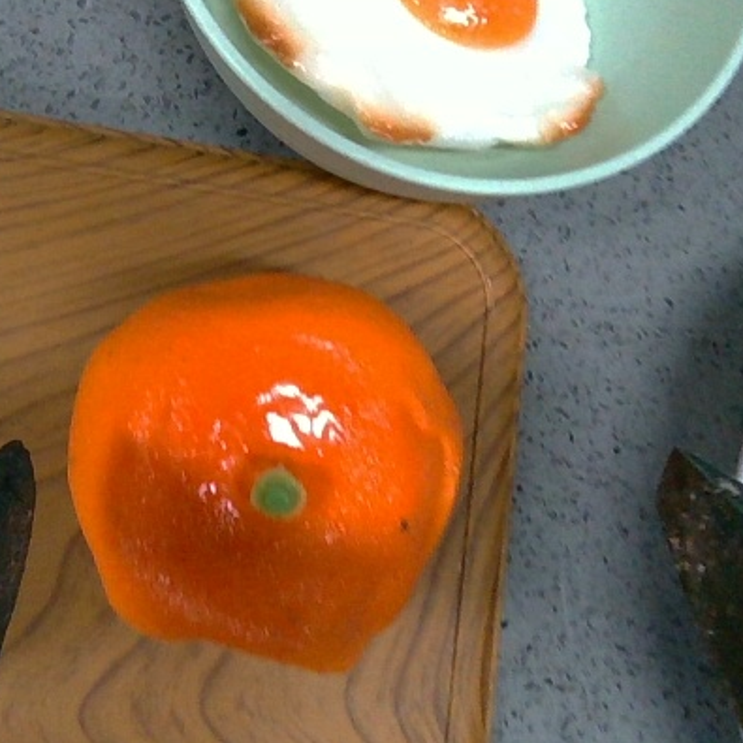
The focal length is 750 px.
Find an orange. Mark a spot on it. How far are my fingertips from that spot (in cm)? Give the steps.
Where the fingertips would meet: pixel (347, 473), depth ≈ 10.2 cm
Orange: pixel (266, 442), depth ≈ 12.0 cm
Forward = object depth − fingertip depth = 12.0 − 10.2 = 1.8 cm
Right of the fingertips ≈ -1.1 cm
Down from the fingertips ≈ -0.2 cm
Straight-line distance = √(forward² + right² + down²) = √(1.8² + (-1.1)² + (-0.2)²) = 2.1 cm
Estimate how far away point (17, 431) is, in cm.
17.1
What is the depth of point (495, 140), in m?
0.181
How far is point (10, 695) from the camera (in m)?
0.164
